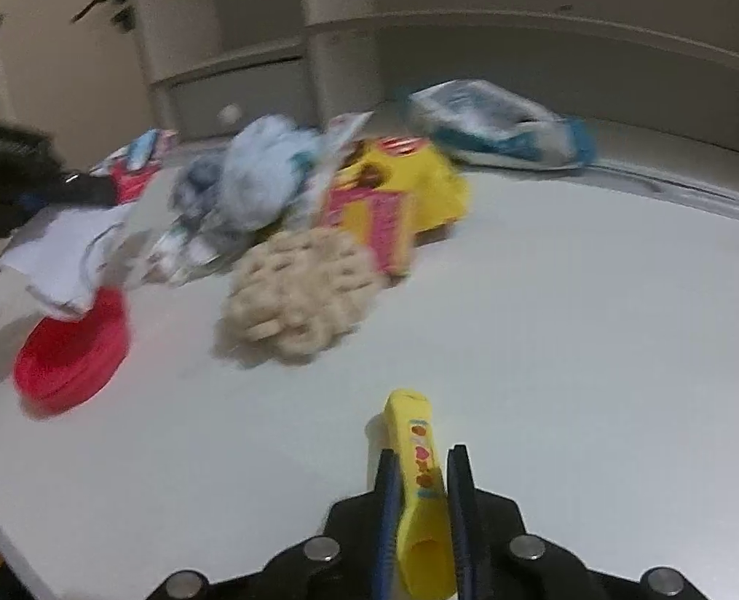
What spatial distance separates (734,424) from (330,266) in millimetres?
194

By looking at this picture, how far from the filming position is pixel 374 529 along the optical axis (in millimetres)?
81

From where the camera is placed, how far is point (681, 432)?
0.14m

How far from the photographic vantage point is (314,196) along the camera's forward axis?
0.24 metres

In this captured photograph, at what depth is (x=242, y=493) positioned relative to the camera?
153mm

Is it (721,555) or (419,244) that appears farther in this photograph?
(419,244)

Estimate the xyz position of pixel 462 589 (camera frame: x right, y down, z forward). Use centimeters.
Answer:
(1.5, 5.0, 6.5)

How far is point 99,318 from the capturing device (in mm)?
229

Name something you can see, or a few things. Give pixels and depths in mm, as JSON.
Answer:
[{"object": "red round lid", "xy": [70, 345], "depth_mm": 218}, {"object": "table", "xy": [639, 351], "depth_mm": 175}, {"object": "blue-and-white crumpled bag", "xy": [499, 126], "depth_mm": 311}, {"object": "small yellow tube-shaped wrapper", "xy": [414, 421], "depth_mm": 141}, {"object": "yellow box", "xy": [402, 200], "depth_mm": 224}]

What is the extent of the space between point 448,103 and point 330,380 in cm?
23.3

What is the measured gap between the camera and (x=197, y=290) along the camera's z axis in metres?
0.27

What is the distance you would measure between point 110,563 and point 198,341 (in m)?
0.12

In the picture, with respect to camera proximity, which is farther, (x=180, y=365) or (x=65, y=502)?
(x=180, y=365)

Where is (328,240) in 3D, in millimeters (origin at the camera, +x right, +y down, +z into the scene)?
(-20, -29, 215)

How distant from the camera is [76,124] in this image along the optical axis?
0.73 meters

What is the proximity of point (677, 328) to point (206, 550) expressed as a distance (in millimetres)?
230

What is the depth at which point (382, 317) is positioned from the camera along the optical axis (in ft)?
0.71

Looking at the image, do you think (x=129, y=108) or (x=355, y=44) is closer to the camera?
(x=355, y=44)
